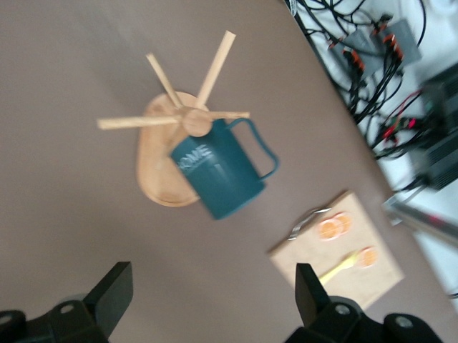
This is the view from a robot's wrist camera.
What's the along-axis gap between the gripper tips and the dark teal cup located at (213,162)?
14.0 centimetres
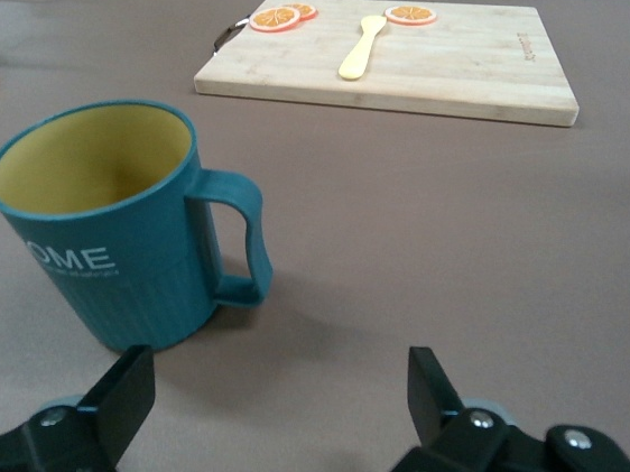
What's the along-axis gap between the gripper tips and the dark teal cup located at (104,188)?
7.1 centimetres
